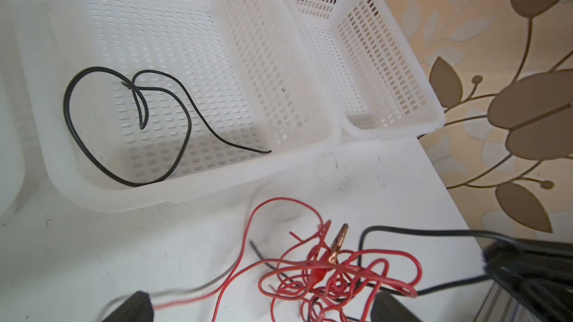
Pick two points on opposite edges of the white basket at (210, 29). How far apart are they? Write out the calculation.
True span ≈ 26.2 cm
Edge pixels: (32, 101), (300, 45)
Span in the image = √((300 - 32)² + (101 - 45)²) = 274 px
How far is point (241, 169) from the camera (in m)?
0.191
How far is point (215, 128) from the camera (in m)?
0.306
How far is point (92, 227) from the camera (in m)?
0.219
